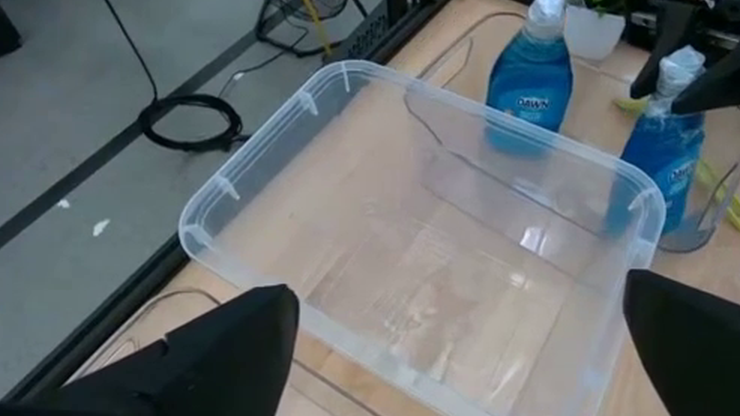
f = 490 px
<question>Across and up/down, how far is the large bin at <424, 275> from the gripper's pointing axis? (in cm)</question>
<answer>left 0.1, then down 14.9</answer>
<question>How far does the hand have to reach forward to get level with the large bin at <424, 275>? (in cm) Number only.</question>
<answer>28.3</answer>
